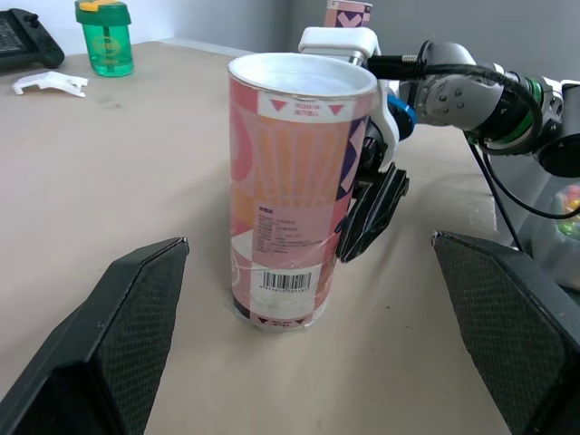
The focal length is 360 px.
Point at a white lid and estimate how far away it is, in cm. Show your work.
Position in the image: (296, 74)
Opposite edges: (228, 68), (376, 82)
Size in pixels = √((376 − 228)² + (82 − 68)²) = 149 px
Actual size ≈ 6.1 cm
Distance = focal length × actual size / size in pixels = 360 × 6.1 / 149 = 14.7 cm
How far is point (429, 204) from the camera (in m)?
0.345
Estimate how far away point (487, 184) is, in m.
0.393
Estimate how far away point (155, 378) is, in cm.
7.7
